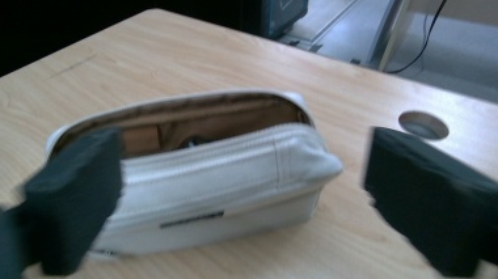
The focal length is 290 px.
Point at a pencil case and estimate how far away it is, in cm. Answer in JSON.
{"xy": [228, 164], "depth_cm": 16.0}
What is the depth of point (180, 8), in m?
1.52
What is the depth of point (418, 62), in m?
1.52
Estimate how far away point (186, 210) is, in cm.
16.3
